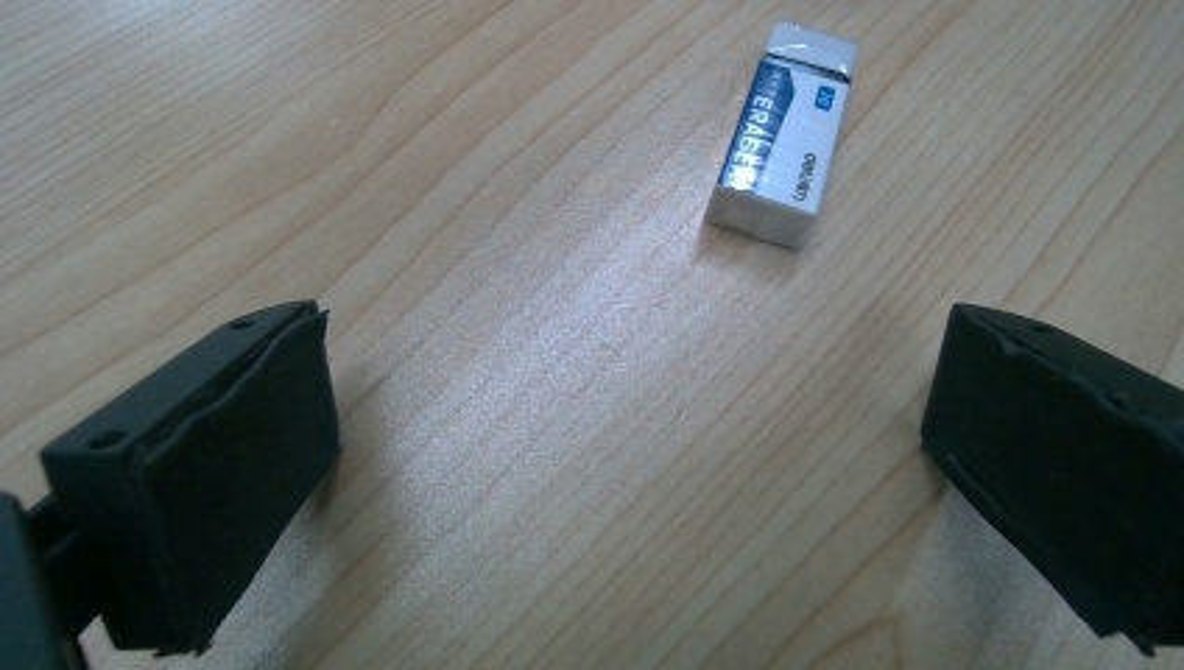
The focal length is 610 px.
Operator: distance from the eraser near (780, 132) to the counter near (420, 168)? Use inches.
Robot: Estimated: 2.6 inches.
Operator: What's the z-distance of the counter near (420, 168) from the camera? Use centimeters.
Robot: Approximately 11.6 centimeters.
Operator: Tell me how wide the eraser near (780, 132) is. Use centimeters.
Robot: Best guess: 1.7 centimeters.
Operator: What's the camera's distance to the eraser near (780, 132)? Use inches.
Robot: Depth: 4.2 inches.
